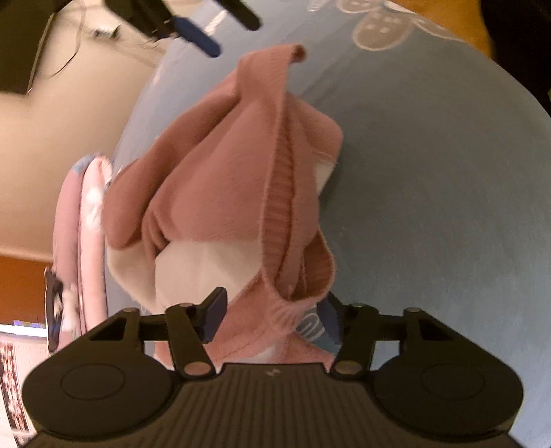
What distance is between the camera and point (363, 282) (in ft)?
0.552

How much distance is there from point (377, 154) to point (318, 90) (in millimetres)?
99

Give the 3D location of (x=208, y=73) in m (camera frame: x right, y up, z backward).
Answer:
(-0.121, 0.283, -0.396)

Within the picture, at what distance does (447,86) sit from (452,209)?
0.297 ft

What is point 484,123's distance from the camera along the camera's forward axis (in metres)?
0.113

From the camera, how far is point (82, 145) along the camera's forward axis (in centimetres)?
137.2

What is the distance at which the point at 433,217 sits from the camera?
138 millimetres

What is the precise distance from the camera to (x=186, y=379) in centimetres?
5.5

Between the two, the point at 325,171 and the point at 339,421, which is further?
the point at 325,171

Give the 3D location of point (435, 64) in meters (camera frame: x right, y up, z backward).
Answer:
(0.122, 0.125, -0.137)

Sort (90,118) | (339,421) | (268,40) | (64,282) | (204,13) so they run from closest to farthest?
(339,421) → (268,40) → (204,13) → (64,282) → (90,118)

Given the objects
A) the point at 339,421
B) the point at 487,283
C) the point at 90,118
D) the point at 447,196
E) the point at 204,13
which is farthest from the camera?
the point at 90,118

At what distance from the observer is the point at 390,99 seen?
0.166m

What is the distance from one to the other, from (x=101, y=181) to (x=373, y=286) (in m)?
1.069

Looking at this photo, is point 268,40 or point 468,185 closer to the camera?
point 468,185

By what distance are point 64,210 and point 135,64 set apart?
919mm

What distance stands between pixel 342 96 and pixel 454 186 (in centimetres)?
12.5

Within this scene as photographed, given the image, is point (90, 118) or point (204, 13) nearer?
point (204, 13)

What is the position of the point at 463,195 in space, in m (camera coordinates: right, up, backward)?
(0.113, 0.020, -0.124)

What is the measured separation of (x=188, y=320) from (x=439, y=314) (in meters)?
0.138

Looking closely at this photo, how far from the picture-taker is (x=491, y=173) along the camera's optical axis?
111 millimetres

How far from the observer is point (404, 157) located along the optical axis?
0.508ft

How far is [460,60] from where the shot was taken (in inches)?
4.77
